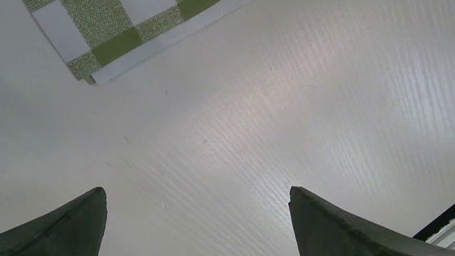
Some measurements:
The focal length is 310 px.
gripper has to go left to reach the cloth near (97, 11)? Yes
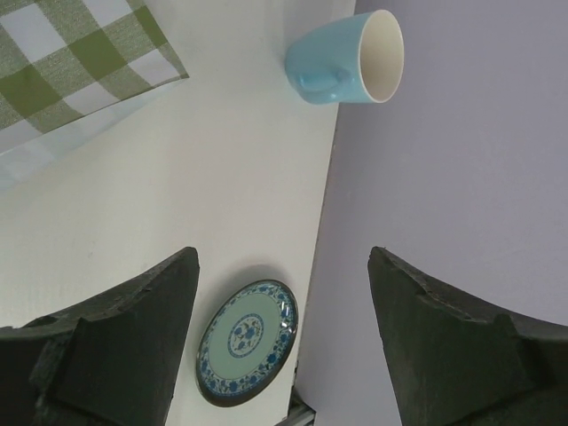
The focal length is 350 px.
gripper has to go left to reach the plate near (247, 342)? Yes
